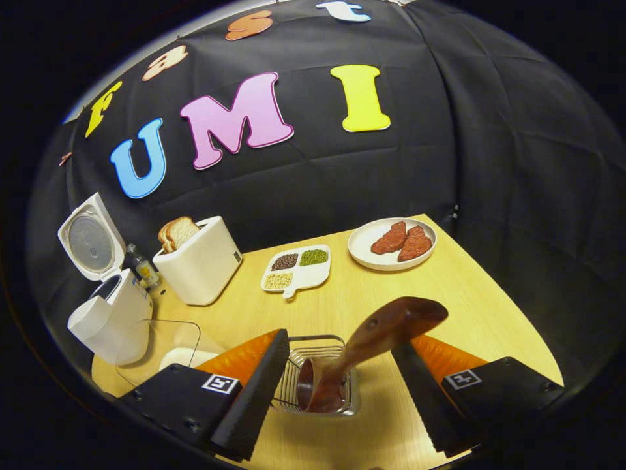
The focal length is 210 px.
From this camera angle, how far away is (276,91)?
51.6 cm

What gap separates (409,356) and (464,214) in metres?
0.838

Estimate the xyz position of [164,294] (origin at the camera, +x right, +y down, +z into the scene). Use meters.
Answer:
(-0.497, 0.212, 0.532)

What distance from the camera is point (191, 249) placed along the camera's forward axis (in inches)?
15.89

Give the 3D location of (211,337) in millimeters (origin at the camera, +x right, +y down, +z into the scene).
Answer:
(-205, 222, 327)

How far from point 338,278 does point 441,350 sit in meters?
0.323

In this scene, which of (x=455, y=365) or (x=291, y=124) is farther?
(x=291, y=124)

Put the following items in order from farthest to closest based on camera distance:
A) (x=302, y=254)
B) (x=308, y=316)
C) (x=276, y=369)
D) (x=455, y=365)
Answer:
(x=302, y=254)
(x=308, y=316)
(x=276, y=369)
(x=455, y=365)

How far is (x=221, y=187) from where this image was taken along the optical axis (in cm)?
65.0

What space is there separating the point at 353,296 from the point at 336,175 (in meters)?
0.463

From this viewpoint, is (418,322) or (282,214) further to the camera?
(282,214)

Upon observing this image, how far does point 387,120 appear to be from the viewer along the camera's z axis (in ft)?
1.876

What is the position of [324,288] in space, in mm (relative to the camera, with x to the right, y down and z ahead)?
(21, 116, 390)

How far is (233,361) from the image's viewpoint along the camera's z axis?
8.9 centimetres

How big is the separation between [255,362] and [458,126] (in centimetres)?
90.5

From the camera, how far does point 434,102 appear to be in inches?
20.69

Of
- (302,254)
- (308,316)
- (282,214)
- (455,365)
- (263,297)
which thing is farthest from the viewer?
(282,214)

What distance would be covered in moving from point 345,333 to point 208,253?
365mm

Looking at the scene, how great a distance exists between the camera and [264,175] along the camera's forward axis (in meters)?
0.646

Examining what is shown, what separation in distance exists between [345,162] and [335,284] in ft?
1.491

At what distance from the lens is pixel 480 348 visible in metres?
0.165

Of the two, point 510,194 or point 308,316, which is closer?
point 308,316

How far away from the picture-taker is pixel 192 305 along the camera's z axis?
0.443 m
